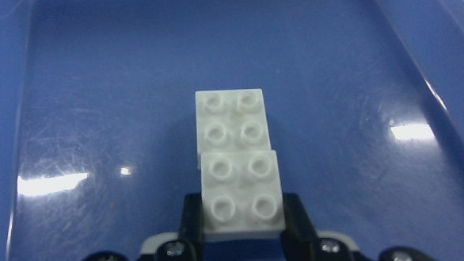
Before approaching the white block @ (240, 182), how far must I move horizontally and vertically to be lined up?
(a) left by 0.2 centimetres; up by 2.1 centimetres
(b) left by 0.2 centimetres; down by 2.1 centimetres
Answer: a
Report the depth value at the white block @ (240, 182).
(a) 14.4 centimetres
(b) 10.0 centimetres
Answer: a
